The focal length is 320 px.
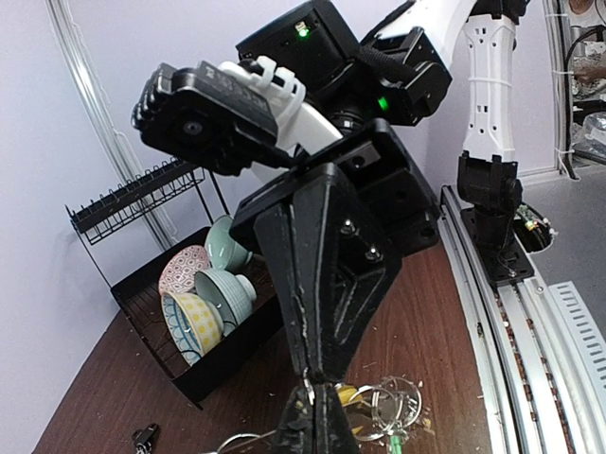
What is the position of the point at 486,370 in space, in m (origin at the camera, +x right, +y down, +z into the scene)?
(0.192, 0.148, 0.295)

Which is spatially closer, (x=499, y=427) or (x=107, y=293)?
(x=499, y=427)

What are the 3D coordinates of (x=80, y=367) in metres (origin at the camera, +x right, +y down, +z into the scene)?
(-0.477, 0.270, 0.500)

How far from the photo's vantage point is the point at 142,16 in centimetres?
51.4

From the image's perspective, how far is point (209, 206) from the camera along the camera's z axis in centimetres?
76.7

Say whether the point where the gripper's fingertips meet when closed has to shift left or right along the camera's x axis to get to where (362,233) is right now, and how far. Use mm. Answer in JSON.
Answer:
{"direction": "right", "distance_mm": 21}

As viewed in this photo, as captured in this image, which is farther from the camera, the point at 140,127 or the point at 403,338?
the point at 403,338

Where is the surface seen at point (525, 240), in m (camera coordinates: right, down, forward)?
(0.338, 0.007, 0.429)

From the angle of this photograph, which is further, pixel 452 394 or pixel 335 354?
pixel 452 394

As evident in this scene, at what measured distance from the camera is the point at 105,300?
0.613 m

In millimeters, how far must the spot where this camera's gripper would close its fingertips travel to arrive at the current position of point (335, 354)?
23

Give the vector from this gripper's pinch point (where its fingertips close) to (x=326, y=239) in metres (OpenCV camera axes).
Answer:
(0.004, -0.051, 0.029)

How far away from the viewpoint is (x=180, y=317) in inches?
17.38

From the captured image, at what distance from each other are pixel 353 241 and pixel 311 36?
0.128 meters

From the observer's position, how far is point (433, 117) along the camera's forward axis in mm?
550

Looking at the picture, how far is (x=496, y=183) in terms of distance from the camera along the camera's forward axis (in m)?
0.351

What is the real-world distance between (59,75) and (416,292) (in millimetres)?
903

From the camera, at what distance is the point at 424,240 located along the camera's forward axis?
0.155 metres

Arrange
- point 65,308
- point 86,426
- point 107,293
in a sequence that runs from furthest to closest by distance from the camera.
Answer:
point 107,293 > point 65,308 > point 86,426

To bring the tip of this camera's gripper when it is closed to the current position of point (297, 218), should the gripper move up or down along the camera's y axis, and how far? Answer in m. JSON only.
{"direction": "up", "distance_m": 0.060}

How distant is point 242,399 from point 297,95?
368 mm

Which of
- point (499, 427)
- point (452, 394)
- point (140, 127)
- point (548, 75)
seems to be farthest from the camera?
point (548, 75)

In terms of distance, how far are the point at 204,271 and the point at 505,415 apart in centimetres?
40.0

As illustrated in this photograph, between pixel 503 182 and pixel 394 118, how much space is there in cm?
21.8

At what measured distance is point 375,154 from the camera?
13.9 cm

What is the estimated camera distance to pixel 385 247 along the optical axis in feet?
0.493

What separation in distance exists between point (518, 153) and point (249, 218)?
63.3cm
